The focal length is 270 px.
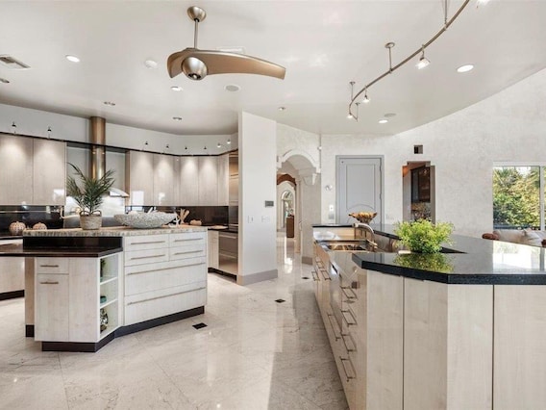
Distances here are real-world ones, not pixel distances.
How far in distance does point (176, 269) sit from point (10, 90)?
11.9 feet

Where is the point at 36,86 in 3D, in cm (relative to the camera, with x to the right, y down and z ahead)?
(-320, -161, 376)

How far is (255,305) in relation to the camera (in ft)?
11.9

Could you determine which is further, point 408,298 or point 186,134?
point 186,134

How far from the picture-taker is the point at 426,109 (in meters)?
4.41

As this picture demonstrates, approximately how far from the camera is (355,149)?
616 cm

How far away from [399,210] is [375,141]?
1.69 metres

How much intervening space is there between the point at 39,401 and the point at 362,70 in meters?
4.13

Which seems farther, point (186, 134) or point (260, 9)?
point (186, 134)

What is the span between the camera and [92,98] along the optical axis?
13.7 ft

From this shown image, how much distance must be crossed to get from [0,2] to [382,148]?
6.13 m

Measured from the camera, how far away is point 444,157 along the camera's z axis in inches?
237

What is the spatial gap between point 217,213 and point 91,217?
320 cm

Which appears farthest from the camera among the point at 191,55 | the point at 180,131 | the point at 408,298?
the point at 180,131

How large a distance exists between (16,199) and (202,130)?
330 cm

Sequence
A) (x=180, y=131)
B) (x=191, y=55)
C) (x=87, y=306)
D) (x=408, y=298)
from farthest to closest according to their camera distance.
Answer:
1. (x=180, y=131)
2. (x=87, y=306)
3. (x=191, y=55)
4. (x=408, y=298)

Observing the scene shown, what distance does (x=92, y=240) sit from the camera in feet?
9.15

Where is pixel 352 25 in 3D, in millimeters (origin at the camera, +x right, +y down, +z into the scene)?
(704, -1581, 2315)

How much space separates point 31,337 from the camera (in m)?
2.83

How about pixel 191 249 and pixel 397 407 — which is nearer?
pixel 397 407

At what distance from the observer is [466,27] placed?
229cm

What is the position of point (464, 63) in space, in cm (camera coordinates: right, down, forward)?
(217, -160, 290)

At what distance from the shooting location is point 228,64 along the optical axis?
210 centimetres
